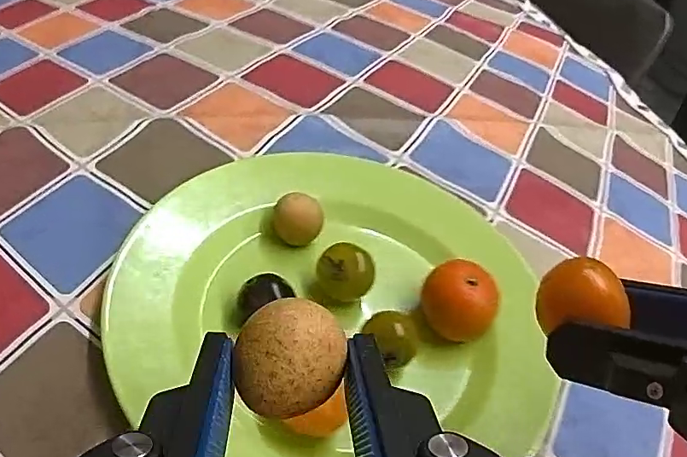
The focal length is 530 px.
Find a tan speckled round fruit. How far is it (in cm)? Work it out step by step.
Position in the image: (292, 345)
Edges: (290, 297), (290, 416)
Size in the image = 416 - 297 = 119 px
True size ≈ 2.6 cm
Depth = focal length * true size / size in the image = 530 * 2.6 / 119 = 11.6 cm
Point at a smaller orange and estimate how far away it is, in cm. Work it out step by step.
Position in the image: (457, 299)
Edges: (439, 335), (479, 264)
Size in the image = sqrt((479 - 439)^2 + (335 - 264)^2) = 81 px
True size ≈ 3.9 cm
Depth = focal length * true size / size in the image = 530 * 3.9 / 81 = 25.5 cm
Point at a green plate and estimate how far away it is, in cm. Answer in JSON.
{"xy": [183, 265], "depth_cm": 25.0}
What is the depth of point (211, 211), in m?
0.275
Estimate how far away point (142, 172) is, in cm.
31.6
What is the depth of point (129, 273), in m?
0.235
